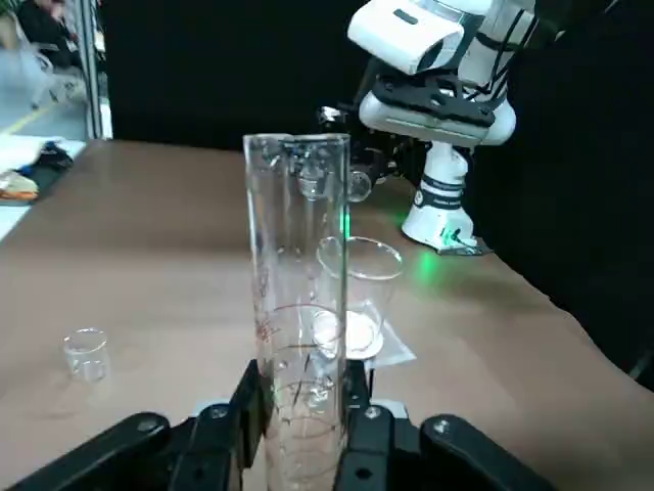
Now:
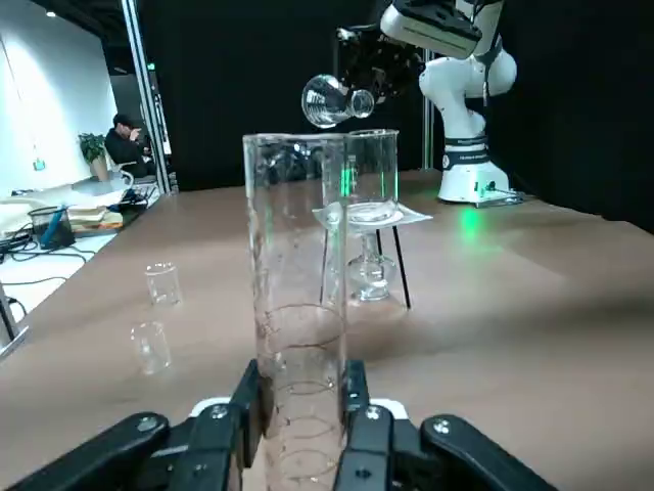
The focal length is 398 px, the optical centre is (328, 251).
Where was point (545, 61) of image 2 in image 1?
[542, 124]
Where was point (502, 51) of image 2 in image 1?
[504, 102]
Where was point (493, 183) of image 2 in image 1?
[458, 231]
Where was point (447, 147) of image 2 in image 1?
[423, 184]
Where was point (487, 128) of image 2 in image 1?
[468, 175]
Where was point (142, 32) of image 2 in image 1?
out of view
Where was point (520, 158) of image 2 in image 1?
[489, 205]
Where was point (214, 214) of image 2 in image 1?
[154, 196]
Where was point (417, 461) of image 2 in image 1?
on the gripper
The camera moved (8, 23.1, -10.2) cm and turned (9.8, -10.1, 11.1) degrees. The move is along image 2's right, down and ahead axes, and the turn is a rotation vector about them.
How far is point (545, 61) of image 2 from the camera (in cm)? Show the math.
Match in image 1: (542, 124)
Lens distortion: small
Without the rotation = (542, 124) rotated by (-9.8, 10.1, -11.1) degrees = (603, 138)
Disparity in y = 138 - 61 = 77 px
Pixels from centre = 138 - 251 = -113 px
Depth = (focal length · move down - pixels from centre · move ahead) / disparity = (398 · 23.1 - (-113) · (-10.2)) / 77 = (9193.8 - 1152.6) / 77 = 8041.2 / 77 = 104.4 cm
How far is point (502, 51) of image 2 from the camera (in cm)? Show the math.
Match in image 1: (504, 102)
Lens distortion: small
Without the rotation = (504, 102) rotated by (-9.8, 10.1, -11.1) degrees = (554, 127)
Disparity in y = 127 - 51 = 76 px
Pixels from centre = 127 - 251 = -124 px
Depth = (focal length · move down - pixels from centre · move ahead) / disparity = (398 · 23.1 - (-124) · (-10.2)) / 76 = (9193.8 - 1264.8) / 76 = 7929 / 76 = 104.3 cm
